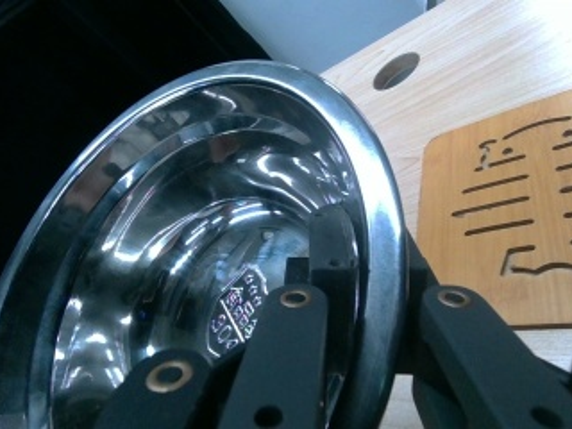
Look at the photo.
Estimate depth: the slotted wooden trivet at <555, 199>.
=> 18.0 cm
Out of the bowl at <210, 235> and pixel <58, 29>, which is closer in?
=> The bowl at <210, 235>
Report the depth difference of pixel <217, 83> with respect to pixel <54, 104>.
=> -108.5 cm
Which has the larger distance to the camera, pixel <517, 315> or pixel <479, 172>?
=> Pixel <479, 172>
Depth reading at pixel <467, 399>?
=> 5.2 cm
